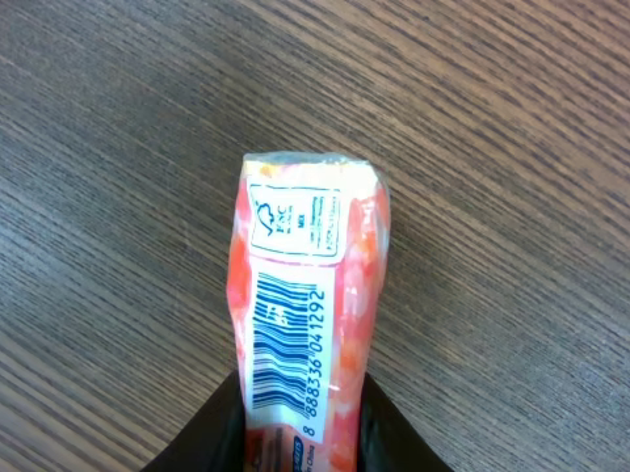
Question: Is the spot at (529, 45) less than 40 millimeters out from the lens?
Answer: no

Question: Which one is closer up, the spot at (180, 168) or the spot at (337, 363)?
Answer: the spot at (337, 363)

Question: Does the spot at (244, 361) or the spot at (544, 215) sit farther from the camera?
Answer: the spot at (544, 215)

